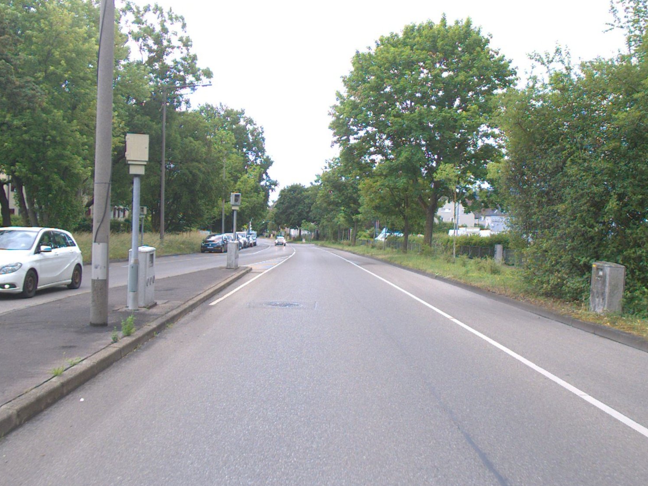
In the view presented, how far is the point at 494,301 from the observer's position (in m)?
16.6

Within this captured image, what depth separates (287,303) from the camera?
15.2 meters

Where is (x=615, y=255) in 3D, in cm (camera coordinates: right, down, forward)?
(648, 26, 1549)

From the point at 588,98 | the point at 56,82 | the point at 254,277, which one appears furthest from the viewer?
the point at 56,82

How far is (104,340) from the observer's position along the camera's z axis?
8.88 metres

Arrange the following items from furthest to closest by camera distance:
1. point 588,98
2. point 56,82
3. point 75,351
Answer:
1. point 56,82
2. point 588,98
3. point 75,351

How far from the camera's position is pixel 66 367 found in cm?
724

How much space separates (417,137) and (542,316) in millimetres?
25345

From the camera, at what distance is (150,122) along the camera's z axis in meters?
48.6

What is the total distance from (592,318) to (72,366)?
885cm

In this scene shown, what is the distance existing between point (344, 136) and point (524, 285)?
28778 mm

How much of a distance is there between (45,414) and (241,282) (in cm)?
1541

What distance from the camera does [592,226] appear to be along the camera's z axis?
1514cm

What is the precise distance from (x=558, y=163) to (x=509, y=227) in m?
3.84

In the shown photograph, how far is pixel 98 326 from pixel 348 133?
36.2 m

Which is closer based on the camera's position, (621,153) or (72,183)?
(621,153)

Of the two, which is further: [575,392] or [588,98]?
[588,98]

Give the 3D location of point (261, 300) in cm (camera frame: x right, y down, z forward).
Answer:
(-138, 121, 1549)

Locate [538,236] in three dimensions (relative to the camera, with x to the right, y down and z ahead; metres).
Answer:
(5.05, -0.14, 16.45)

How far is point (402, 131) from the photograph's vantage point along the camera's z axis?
41.8 meters

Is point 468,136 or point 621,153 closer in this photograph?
point 621,153

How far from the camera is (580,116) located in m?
14.3

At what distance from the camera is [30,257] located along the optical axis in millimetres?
16044
